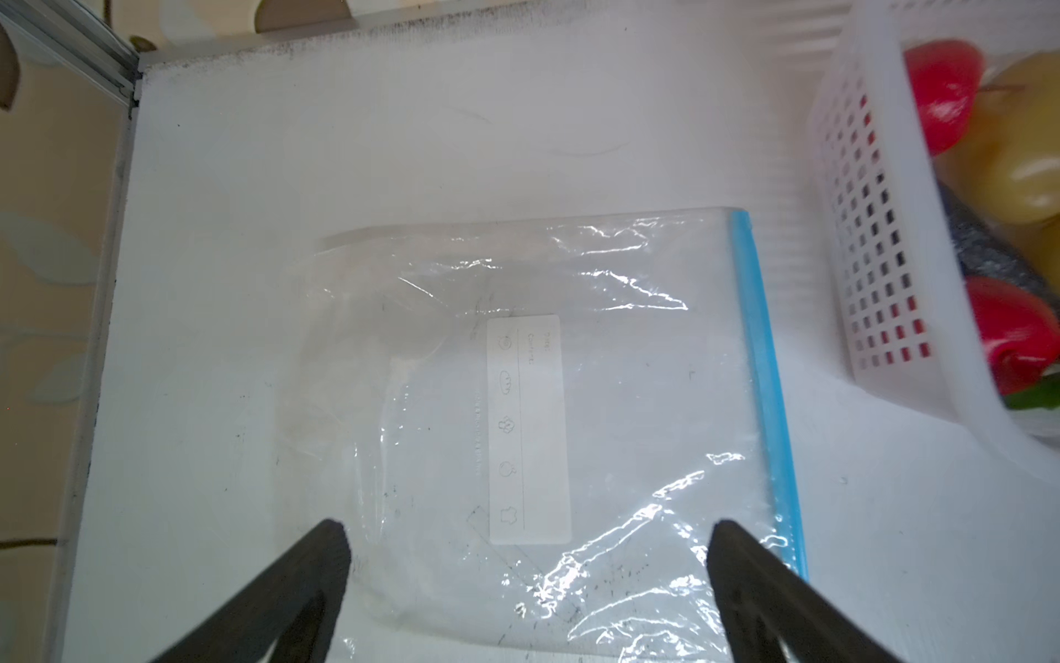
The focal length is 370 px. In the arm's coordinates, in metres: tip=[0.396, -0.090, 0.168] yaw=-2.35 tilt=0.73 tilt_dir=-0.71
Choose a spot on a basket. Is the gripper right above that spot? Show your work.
Basket: pixel (918, 362)
Where the gripper would land: (538, 478)
Offset right in the picture ~ 0.188 m
Offset up in the picture ~ 0.057 m
Picture right, in the arm's axes = (cos(yaw), sin(yaw)) = (cos(-2.35), sin(-2.35)) = (-0.703, -0.711)
Picture up, in the arm's axes = (-sin(yaw), cos(yaw)) = (0.711, -0.703)
Move = offset right * picture right + offset up * picture up = 0.188 * (-0.703, -0.711) + 0.057 * (0.711, -0.703) = (-0.092, -0.174) m
Goal = tip + move = (0.396, -0.090) + (-0.092, -0.174) = (0.304, -0.264) m
Length of the move = sqrt((-0.092)**2 + (-0.174)**2) = 0.197 m
Lined up (within 0.02 m)? 0.197 >= 0.02, so no
